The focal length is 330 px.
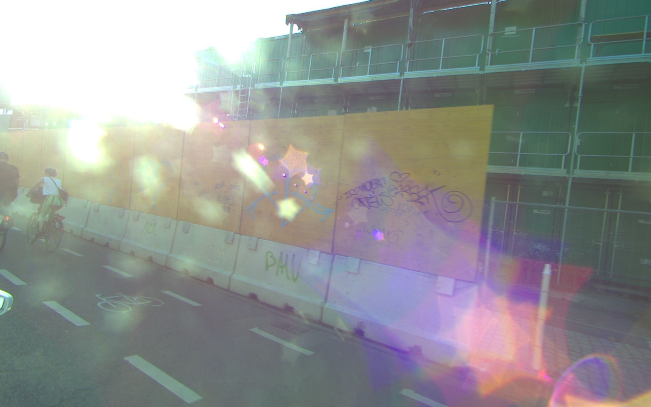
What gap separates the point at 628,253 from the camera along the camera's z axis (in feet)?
30.2

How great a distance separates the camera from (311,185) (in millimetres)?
5295

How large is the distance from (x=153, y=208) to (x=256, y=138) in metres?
3.52

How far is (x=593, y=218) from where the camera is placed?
9577mm

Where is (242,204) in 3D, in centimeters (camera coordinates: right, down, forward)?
(-154, -15, 612)

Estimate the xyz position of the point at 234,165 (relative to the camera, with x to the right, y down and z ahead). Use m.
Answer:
(-1.75, -0.86, 6.31)

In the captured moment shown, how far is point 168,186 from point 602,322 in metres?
9.08

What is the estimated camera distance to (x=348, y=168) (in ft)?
16.1

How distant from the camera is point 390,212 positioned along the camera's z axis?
15.0 ft

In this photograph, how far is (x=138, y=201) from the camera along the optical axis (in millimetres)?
8157

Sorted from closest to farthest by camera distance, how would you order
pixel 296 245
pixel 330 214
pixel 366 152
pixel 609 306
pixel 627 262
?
pixel 366 152, pixel 330 214, pixel 296 245, pixel 609 306, pixel 627 262

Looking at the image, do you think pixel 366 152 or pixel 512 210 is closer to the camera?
pixel 366 152

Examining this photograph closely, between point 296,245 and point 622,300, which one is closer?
point 296,245

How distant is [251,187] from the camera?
600cm

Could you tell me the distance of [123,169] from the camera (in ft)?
28.0

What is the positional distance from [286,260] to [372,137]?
91.5 inches

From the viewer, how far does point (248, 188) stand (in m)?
6.07

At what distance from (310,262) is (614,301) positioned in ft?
25.8

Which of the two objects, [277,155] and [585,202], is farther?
[585,202]

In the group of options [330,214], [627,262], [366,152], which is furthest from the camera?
[627,262]

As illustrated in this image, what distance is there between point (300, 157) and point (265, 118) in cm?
108

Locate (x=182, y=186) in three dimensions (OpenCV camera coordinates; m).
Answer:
(-3.09, -0.55, 7.17)

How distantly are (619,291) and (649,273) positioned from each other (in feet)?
4.03
